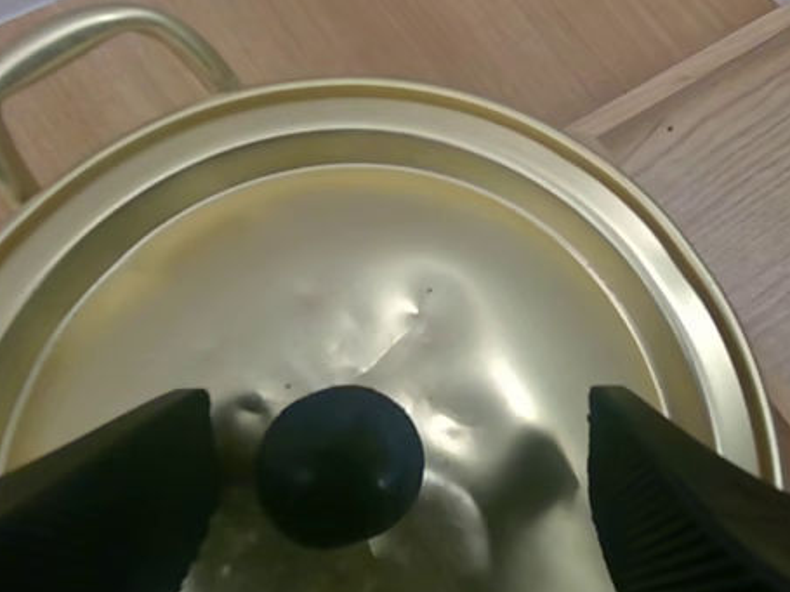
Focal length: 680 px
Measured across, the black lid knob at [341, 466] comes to 3.0 centimeters.
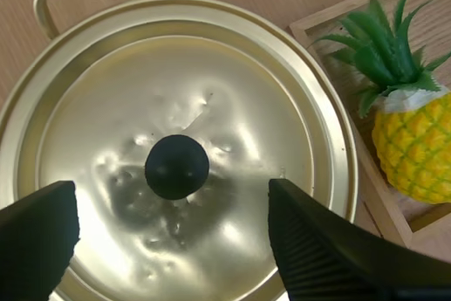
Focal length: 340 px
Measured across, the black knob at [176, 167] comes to 2.8 centimeters.
